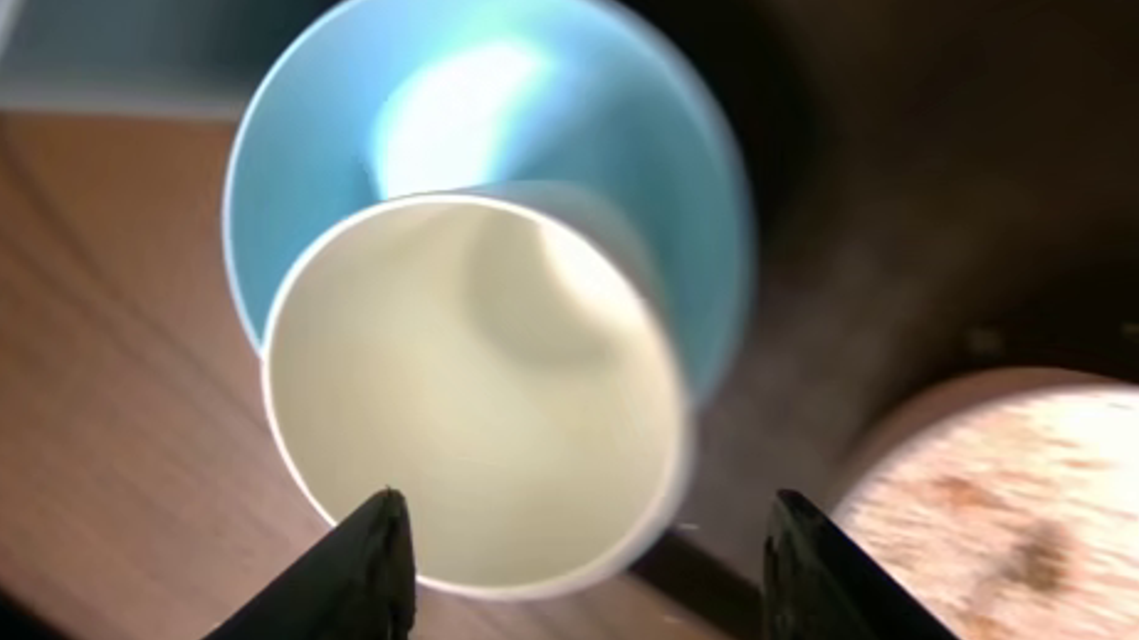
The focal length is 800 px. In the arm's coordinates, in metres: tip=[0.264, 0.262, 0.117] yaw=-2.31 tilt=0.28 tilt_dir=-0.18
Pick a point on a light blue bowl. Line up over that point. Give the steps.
Light blue bowl: at (478, 75)
Going straight down, the gripper lands at: (652, 304)
Offset right in the picture ≈ -0.045 m
Offset up in the picture ≈ 0.062 m
Picture right, in the arm's axes = (cos(yaw), sin(yaw)) = (cos(-2.31), sin(-2.31)) = (-0.674, -0.739)
Picture up, in the arm's axes = (-sin(yaw), cos(yaw)) = (0.739, -0.674)
Move = offset right × picture right + offset up × picture up = -0.045 × (-0.674, -0.739) + 0.062 × (0.739, -0.674) = (0.076, -0.009) m
New position = tip + move = (0.264, 0.262) + (0.076, -0.009) = (0.340, 0.253) m
Length of the move = √(0.076² + (-0.009)²) = 0.077 m
Already lined up (within 0.02 m)? 0.077 ≥ 0.02, so no
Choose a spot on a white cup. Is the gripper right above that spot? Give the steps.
White cup: at (544, 347)
Going straight down, the gripper lands at: (652, 304)
Offset right in the picture ≈ -0.027 m
Offset up in the picture ≈ -0.010 m
Picture right, in the arm's axes = (cos(yaw), sin(yaw)) = (cos(-2.31), sin(-2.31)) = (-0.674, -0.739)
Picture up, in the arm's axes = (-sin(yaw), cos(yaw)) = (0.739, -0.674)
Move = offset right × picture right + offset up × picture up = -0.027 × (-0.674, -0.739) + (-0.010) × (0.739, -0.674) = (0.011, 0.027) m
New position = tip + move = (0.264, 0.262) + (0.011, 0.027) = (0.275, 0.289) m
Length of the move = √(0.011² + 0.027²) = 0.029 m
Lined up (within 0.02 m)? 0.029 ≥ 0.02, so no
